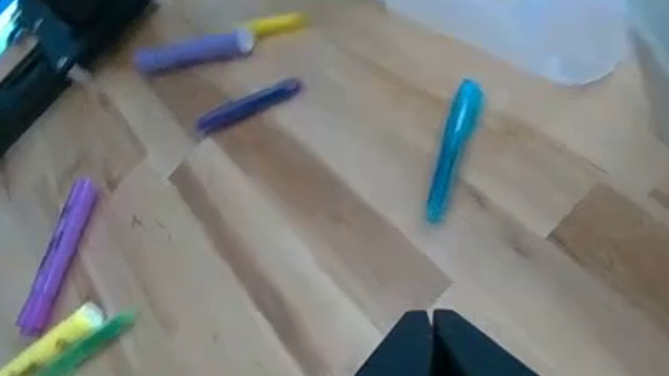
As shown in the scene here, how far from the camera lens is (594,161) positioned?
10.45 inches

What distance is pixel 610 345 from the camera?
221 millimetres

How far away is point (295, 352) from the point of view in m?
0.297

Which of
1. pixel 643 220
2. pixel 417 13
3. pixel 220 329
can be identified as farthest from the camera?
pixel 417 13

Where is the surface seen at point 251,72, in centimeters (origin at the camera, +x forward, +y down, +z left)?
(44.3, -8.6, 6.1)

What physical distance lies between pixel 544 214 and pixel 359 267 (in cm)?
10.0

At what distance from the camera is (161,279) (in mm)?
378

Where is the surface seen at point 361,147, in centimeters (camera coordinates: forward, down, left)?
(34.7, -2.4, -1.7)

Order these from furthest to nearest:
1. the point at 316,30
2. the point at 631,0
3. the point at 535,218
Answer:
the point at 316,30
the point at 535,218
the point at 631,0

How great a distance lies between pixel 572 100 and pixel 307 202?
160mm

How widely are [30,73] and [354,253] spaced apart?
0.432 m

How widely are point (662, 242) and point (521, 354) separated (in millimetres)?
77

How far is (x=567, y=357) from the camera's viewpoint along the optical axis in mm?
227

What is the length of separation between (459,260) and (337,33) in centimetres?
20.8

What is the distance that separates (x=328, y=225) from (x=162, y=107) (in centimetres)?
22.1

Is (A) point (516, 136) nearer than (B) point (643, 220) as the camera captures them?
No

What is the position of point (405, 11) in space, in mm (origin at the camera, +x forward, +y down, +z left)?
(378, -115, -47)

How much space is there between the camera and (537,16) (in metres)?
0.247

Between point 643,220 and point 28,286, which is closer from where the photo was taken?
point 643,220

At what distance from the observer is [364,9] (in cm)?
41.2

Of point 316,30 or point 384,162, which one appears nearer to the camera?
point 384,162

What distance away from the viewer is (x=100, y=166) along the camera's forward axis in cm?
48.5

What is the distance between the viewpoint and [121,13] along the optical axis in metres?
0.563
